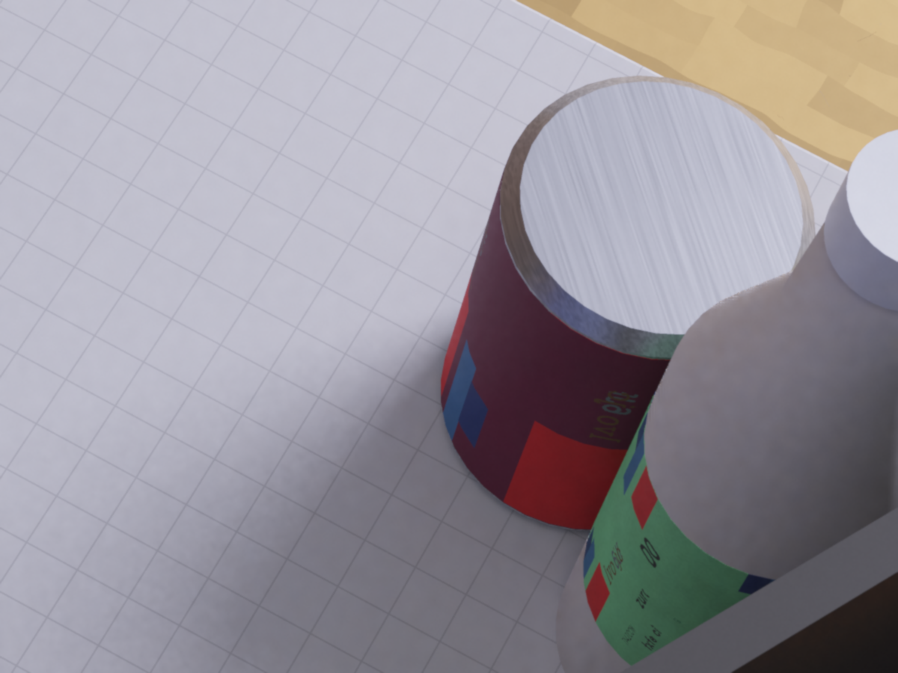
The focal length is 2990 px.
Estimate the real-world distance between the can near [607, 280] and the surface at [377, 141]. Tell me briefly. Around 15.2 cm, point to point.
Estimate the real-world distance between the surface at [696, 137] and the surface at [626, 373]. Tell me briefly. Around 5.9 cm, point to point.
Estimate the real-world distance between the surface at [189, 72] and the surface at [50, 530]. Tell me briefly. Around 13.9 cm, point to point.
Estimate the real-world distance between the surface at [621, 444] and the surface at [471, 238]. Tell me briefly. Around 10.7 cm, point to point.
